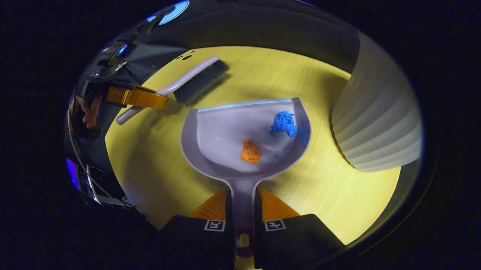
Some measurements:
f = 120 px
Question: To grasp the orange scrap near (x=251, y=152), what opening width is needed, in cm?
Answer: About 2.8 cm, judging by the image.

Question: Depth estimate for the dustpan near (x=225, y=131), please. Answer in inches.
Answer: The depth is 7.4 in.

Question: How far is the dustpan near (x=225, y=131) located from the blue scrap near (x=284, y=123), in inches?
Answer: Approximately 3.6 in.

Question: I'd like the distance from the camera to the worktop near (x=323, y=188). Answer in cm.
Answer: That's 13.7 cm.

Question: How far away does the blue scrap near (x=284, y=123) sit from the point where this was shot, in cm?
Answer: Its depth is about 17.1 cm.

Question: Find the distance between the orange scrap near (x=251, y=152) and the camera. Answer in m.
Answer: Somewhere near 0.171 m.

